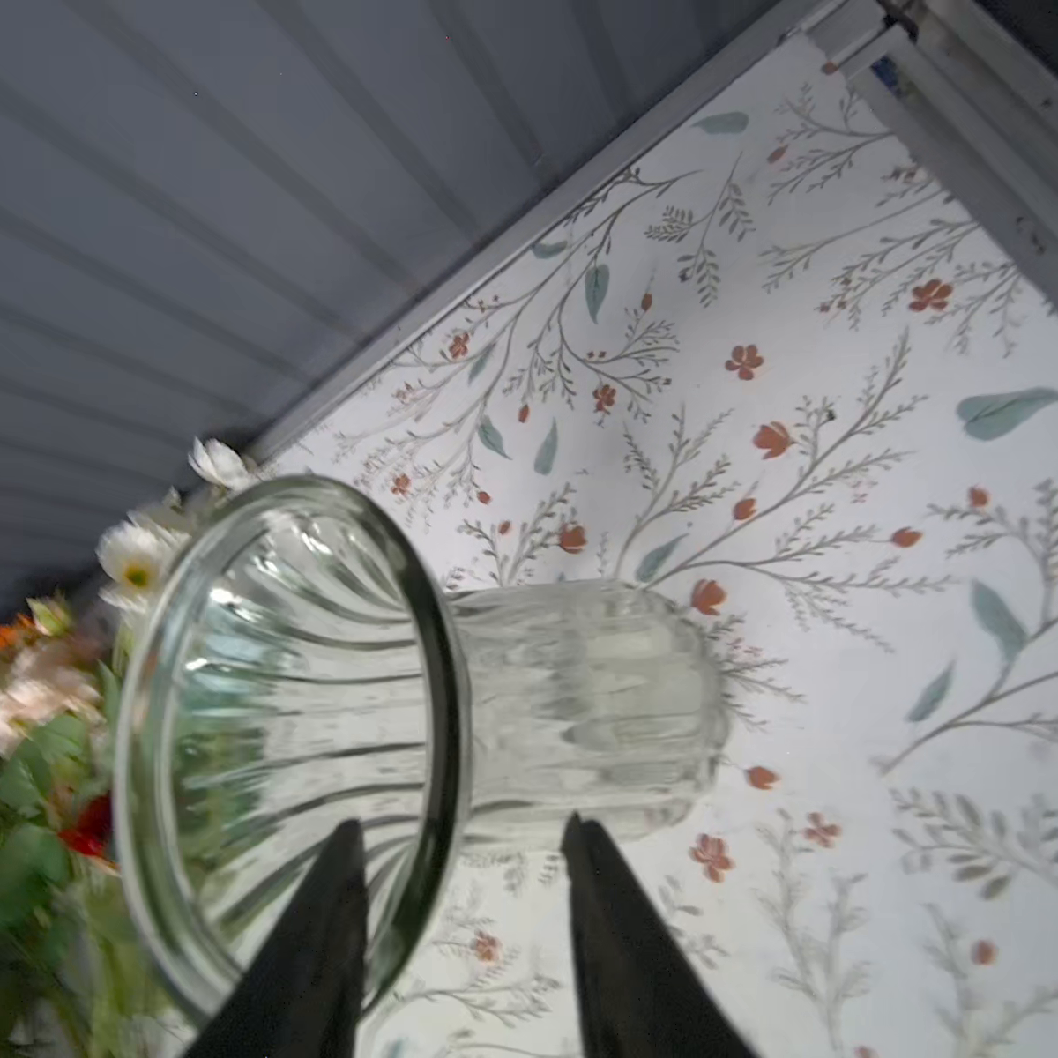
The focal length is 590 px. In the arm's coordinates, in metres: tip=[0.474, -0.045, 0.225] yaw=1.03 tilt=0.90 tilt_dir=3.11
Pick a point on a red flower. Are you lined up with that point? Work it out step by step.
Red flower: at (711, 846)
Where the gripper would land if it went straight down: (464, 854)
Offset right in the picture ≈ -0.004 m
Offset up in the picture ≈ -0.036 m
Picture right, in the arm's axes = (cos(yaw), sin(yaw)) = (cos(1.03), sin(1.03)) = (0.515, 0.857)
Picture up, in the arm's axes = (-sin(yaw), cos(yaw)) = (-0.857, 0.515)
Move = offset right · picture right + offset up · picture up = -0.004 · (0.515, 0.857) + (-0.036) · (-0.857, 0.515) = (0.029, -0.022) m
Target = tip + move = (0.474, -0.045) + (0.029, -0.022) = (0.503, -0.067) m
Distance to move = √(0.029² + (-0.022)²) = 0.036 m
Lined up (within 0.02 m)? 0.036 ≥ 0.02, so no
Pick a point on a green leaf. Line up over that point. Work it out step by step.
Green leaf: at (993, 413)
Where the gripper would land if it went straight down: (464, 854)
Offset right in the picture ≈ 0.121 m
Offset up in the picture ≈ 0.123 m
Picture right, in the arm's axes = (cos(yaw), sin(yaw)) = (cos(1.03), sin(1.03)) = (0.515, 0.857)
Picture up, in the arm's axes = (-sin(yaw), cos(yaw)) = (-0.857, 0.515)
Move = offset right · picture right + offset up · picture up = 0.121 · (0.515, 0.857) + 0.123 · (-0.857, 0.515) = (-0.043, 0.167) m
Target = tip + move = (0.474, -0.045) + (-0.043, 0.167) = (0.431, 0.122) m
Distance to move = √((-0.043)² + 0.167²) = 0.172 m
Lined up already (within 0.02 m)? 0.172 ≥ 0.02, so no
